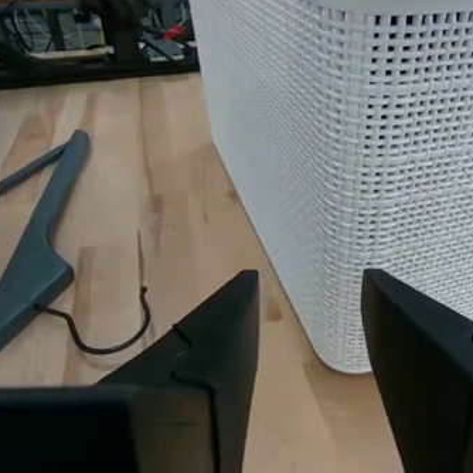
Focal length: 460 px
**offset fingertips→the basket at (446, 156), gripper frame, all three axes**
About 54 millimetres to the right, 16 millimetres up and 79 millimetres forward.

